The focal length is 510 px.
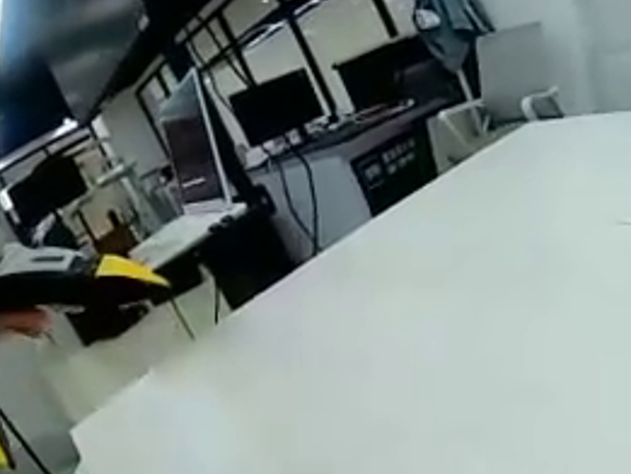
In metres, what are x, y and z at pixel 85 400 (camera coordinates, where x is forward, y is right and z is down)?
(2.807, -1.417, 0.964)

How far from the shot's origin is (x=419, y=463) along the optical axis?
0.306 m

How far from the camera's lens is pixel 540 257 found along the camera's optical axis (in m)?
0.510

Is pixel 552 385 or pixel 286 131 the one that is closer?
pixel 552 385

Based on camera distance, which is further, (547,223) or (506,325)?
(547,223)

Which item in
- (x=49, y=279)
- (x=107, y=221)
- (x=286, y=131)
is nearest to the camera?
(x=49, y=279)

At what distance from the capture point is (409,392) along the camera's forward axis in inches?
15.15

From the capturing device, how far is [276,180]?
255.7 cm

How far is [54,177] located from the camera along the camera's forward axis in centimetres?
353.8

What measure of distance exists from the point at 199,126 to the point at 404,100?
203.2 cm

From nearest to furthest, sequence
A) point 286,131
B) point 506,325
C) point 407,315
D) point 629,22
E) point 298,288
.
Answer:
1. point 506,325
2. point 407,315
3. point 298,288
4. point 629,22
5. point 286,131

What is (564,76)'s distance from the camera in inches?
85.21

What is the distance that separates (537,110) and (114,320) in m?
3.349

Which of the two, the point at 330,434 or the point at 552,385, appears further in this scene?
the point at 330,434

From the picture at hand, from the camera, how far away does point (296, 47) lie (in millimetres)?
4493

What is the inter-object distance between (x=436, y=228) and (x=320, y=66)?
398.0 cm

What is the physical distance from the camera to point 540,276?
47.1 centimetres

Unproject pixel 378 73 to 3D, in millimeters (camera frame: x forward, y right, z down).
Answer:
(3623, 465, -1211)

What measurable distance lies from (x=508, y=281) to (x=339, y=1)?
399.2 centimetres

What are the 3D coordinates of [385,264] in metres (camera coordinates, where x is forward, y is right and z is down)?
(0.663, 0.091, 0.035)

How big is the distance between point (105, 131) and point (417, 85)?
3.928 meters

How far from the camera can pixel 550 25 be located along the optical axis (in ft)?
7.018

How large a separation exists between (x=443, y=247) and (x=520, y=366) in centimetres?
29.8
